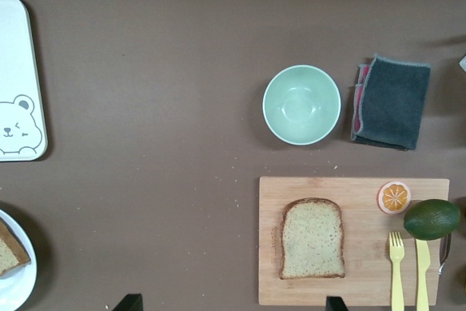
Hey, if I nudge the gripper 0.2 metres forward, are the fingertips going to end up past the green bowl @ <302, 97>?

no

To get to the orange slice, must the green bowl @ <302, 97> move right or left in the picture?

right

Which way in the image, up or down, should the robot move the green bowl @ <302, 97> to put it at the orange slice?

down

